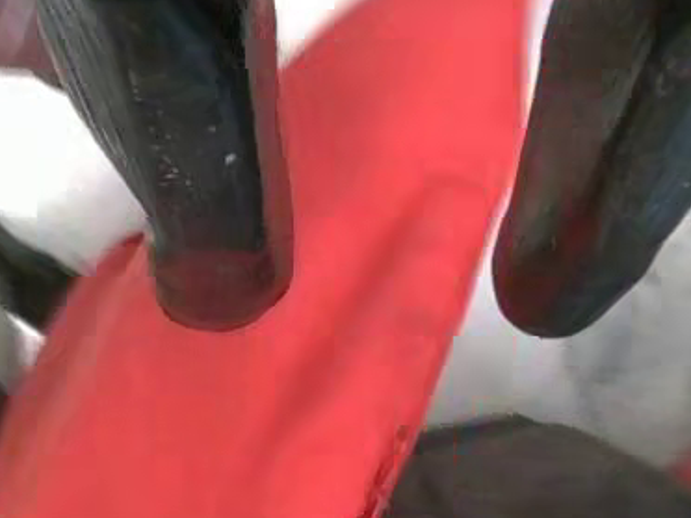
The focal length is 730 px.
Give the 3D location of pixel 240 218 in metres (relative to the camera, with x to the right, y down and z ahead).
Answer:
(-0.010, -0.004, 0.073)

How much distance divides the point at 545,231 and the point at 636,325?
79.1cm

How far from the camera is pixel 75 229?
2.195 ft

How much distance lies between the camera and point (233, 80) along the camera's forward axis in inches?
2.39

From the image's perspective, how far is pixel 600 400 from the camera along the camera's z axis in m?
0.828

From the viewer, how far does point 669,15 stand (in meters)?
0.058

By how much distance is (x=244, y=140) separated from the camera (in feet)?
0.212

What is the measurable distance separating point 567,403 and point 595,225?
0.796 metres

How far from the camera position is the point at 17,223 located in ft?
2.178

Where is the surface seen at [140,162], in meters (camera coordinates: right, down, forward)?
(-0.018, -0.008, 0.064)

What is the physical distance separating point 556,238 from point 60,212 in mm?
647

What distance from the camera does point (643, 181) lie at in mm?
68

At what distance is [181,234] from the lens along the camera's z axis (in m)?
0.074

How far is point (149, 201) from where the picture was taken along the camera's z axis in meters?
0.070

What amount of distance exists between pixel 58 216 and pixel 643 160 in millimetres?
664

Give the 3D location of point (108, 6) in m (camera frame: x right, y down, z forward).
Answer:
(-0.017, -0.018, 0.053)
